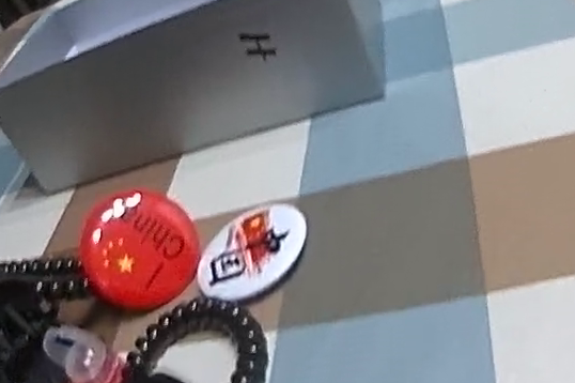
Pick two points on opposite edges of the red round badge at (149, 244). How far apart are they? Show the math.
Real size ≈ 4.2 cm
Opposite edges: (86, 276), (192, 223)
Size in pixels = √((192 - 86)² + (276 - 223)²) = 119 px
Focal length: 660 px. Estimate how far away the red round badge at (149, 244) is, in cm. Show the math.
Distance = focal length × real size / size in pixels = 660 × 4.2 / 119 = 23.3 cm
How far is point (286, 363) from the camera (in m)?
0.19
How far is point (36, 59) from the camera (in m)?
0.33
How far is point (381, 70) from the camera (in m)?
0.28
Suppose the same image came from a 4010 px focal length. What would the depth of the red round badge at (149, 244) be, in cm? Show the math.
Distance = focal length × real size / size in pixels = 4010 × 4.2 / 119 = 141.5 cm
